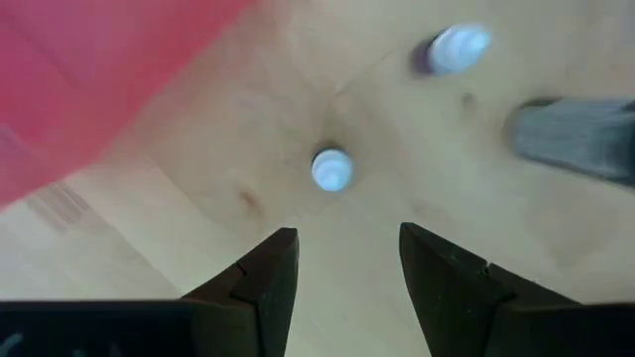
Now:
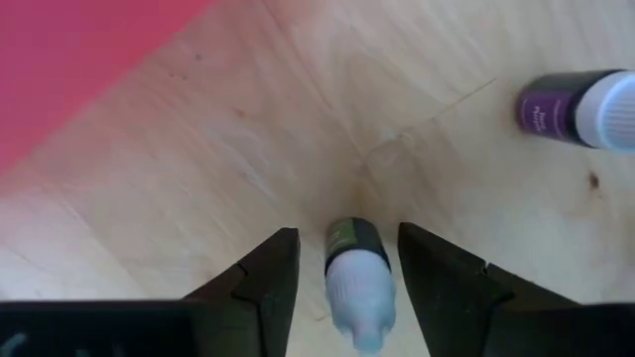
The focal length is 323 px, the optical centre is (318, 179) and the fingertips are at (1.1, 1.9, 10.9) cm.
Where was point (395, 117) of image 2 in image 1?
[343, 74]
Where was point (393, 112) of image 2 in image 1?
[342, 72]
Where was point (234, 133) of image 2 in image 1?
[248, 97]
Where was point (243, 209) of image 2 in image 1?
[260, 145]
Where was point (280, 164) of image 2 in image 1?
[278, 113]
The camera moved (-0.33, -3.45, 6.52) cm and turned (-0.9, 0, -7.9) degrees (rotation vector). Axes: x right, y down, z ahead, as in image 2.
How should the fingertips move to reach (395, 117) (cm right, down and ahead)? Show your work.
In image 1: (343, 74)
Lens distortion: small
With the camera's turn undone = (343, 74) rotated by (0.9, 0, 7.9) degrees = (358, 73)
Disparity in y = 73 - 117 = -44 px
Pixels from centre = 73 - 179 = -106 px
Depth = (focal length × move down - pixels from centre × move ahead) / disparity = (323 × (-3.45) - (-106) × 6.52) / (-44) = (-1114.35 - (-691.12)) / (-44) = -423.23 / (-44) = 9.6 cm
Right of the camera = (x - centre x) × depth / focal length = (395 - 318) × 9.6 / 323 = 2.3 cm
Down from the camera = (y - centre y) × depth / focal length = (117 - 179) × 9.6 / 323 = -1.8 cm
From the fingertips = (right, down, depth) - fingertips = (2.3, -1.8, 9.6) - (1.1, 1.9, 10.9) = (1.2, -3.7, -1.3) cm
Is that point where the fingertips would close? no
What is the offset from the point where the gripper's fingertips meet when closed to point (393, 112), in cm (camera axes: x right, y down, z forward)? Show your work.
In image 1: (342, 72)
Lens distortion: small
With the camera's turn undone = (342, 72) rotated by (0.9, 0, 7.9) degrees = (357, 71)
Disparity in y = 71 - 112 = -41 px
Pixels from centre = 71 - 179 = -108 px
Depth = (focal length × move down - pixels from centre × move ahead) / disparity = (323 × (-3.45) - (-108) × 6.52) / (-41) = (-1114.35 - (-704.16)) / (-41) = -410.19 / (-41) = 10.0 cm
Right of the camera = (x - centre x) × depth / focal length = (393 - 318) × 10.0 / 323 = 2.3 cm
Down from the camera = (y - centre y) × depth / focal length = (112 - 179) × 10.0 / 323 = -2.1 cm
From the fingertips = (right, down, depth) - fingertips = (2.3, -2.1, 10.0) - (1.1, 1.9, 10.9) = (1.2, -4.0, -0.9) cm
Is that point where the fingertips would close? no
